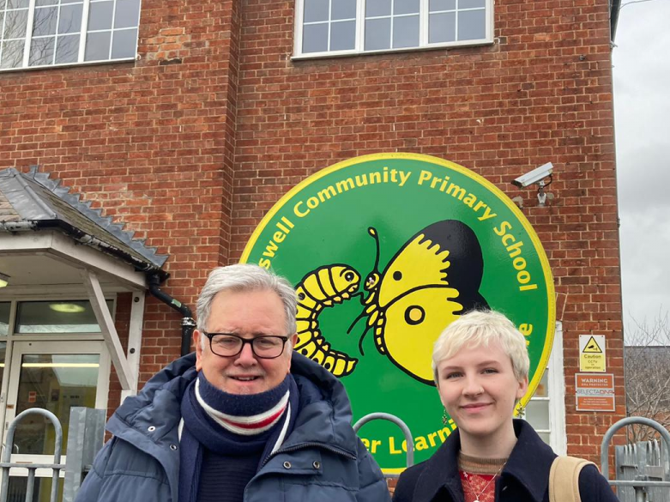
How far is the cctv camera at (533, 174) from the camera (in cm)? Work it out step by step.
Edges: (514, 185), (553, 165)
Actual size ≈ 40.3 cm
Apparent size = √((553 - 514)² + (185 - 165)²) = 44 px
Focal length ≈ 710 px
Distance from the camera = focal length · actual size / apparent size = 710 · 40.3 / 44 = 650.3 cm
